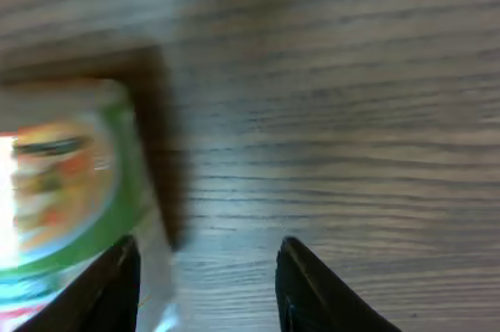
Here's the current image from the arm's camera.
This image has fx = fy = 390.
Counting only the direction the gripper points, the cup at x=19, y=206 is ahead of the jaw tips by 1.7 centimetres.
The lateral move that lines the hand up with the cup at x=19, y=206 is 5.3 centimetres left.
